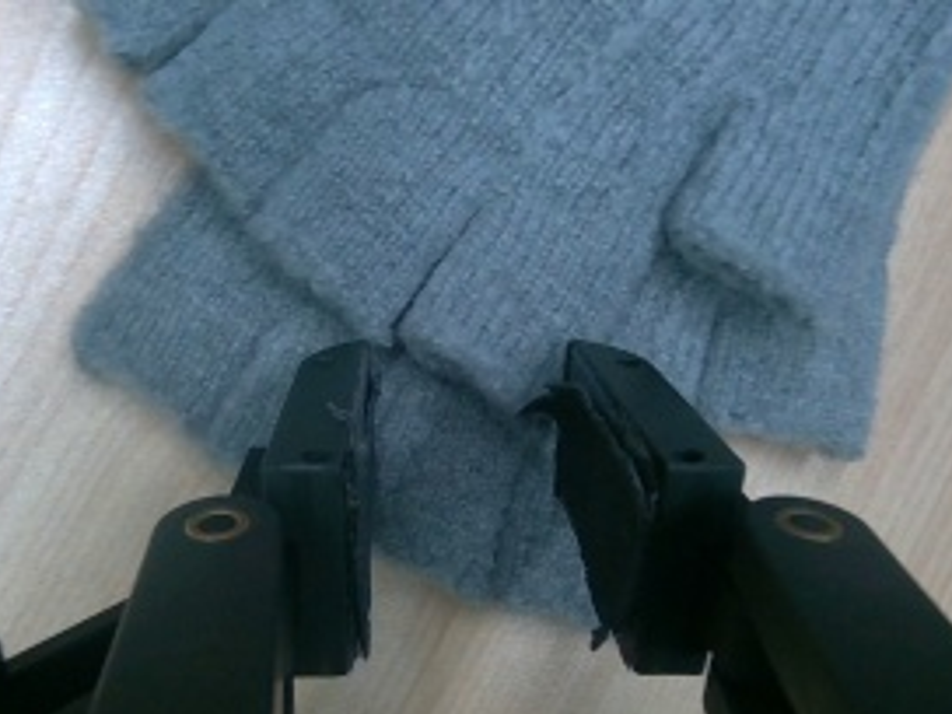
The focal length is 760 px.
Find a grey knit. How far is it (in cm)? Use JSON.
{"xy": [512, 194], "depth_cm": 10.4}
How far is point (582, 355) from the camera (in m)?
0.095
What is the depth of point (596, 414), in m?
0.087
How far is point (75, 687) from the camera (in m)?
0.066
